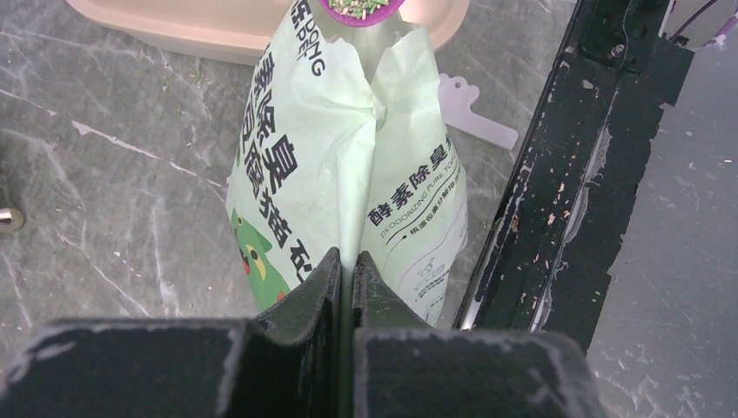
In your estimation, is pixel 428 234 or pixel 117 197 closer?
pixel 428 234

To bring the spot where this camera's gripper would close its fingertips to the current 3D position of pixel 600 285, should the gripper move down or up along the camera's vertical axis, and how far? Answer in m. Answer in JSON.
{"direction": "down", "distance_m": 0.052}

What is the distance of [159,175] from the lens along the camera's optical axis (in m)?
0.373

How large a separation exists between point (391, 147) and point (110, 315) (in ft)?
1.126

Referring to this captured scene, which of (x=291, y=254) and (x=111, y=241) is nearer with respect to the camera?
(x=291, y=254)

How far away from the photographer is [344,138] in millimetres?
143

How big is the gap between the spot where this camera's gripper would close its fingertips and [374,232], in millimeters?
33

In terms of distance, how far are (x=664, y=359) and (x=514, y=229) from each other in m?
0.180

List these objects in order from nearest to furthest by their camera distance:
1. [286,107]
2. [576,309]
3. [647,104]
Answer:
[286,107] < [576,309] < [647,104]

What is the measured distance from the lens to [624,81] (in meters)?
0.382

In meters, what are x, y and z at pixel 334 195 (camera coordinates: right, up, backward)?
(-0.014, 0.006, -0.153)

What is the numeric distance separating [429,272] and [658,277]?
274mm

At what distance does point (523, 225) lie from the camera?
366 mm

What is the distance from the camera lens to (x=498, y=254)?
362mm

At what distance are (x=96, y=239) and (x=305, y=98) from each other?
323mm

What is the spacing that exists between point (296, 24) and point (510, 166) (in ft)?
0.889

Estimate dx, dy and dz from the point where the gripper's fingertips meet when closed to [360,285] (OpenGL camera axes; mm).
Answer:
(4, -3, 47)

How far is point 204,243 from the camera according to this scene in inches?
14.32

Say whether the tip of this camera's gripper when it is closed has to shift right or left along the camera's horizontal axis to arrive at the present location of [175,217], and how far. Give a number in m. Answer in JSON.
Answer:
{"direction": "left", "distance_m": 0.183}

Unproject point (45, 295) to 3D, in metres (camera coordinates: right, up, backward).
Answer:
(-0.309, -0.081, -0.356)

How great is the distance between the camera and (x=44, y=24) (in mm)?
397

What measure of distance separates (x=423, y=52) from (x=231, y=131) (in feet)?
0.891

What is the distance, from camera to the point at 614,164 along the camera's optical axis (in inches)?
14.57

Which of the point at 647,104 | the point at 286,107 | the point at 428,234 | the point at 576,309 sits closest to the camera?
the point at 286,107

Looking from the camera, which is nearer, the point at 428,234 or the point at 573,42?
the point at 428,234

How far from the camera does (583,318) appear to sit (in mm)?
348

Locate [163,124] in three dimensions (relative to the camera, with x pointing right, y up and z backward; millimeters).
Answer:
(-209, 89, -381)
